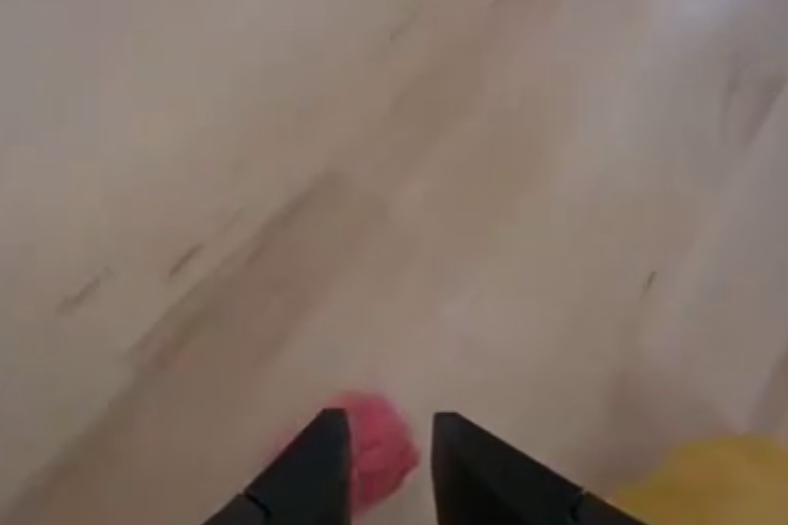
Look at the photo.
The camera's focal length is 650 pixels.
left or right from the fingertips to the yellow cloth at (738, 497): Right
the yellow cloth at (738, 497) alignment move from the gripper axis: 7.6 cm to the right / 2.4 cm down
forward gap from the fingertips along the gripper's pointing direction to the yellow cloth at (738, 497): 2.0 cm
